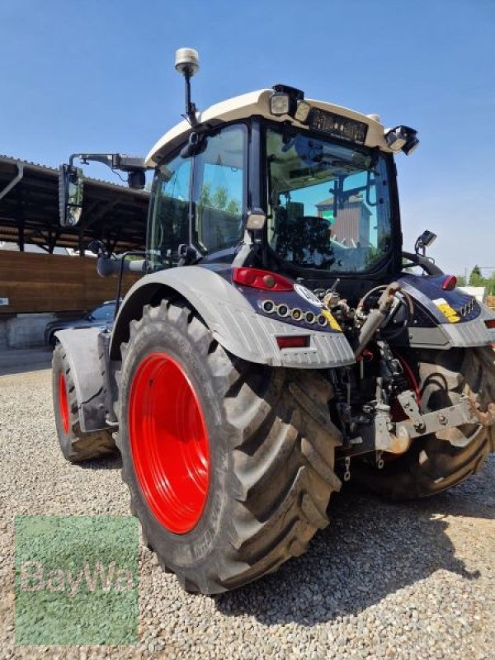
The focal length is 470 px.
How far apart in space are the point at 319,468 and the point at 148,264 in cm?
214

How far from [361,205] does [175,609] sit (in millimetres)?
2430

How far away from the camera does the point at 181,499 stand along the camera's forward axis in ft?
8.04

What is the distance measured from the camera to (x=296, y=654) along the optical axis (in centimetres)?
173

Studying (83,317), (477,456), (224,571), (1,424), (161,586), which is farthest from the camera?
(83,317)

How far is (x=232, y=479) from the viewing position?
1780mm

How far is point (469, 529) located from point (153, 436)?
6.01 feet

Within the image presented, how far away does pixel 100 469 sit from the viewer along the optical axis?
3.70 meters

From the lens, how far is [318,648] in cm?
175

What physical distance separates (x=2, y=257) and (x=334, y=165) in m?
11.5

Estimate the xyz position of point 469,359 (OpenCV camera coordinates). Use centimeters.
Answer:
(121, 16, 256)

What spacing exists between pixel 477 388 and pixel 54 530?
2.50m

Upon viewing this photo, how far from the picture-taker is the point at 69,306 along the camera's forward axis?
13.6 metres

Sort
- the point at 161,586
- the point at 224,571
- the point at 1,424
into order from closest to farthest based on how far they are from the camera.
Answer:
the point at 224,571 → the point at 161,586 → the point at 1,424

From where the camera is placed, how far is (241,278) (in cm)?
200

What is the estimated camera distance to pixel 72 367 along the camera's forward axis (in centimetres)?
360

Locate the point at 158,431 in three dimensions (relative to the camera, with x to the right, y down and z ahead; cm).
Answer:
(-50, 57, 262)

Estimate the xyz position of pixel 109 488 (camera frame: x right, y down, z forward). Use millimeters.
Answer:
(-971, 1116, 3281)

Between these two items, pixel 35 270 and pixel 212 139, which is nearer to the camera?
pixel 212 139

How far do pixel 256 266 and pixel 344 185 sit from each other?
96 centimetres

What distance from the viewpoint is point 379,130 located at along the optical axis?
111 inches

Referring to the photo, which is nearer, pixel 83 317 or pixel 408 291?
pixel 408 291

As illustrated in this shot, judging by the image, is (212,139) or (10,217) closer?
(212,139)
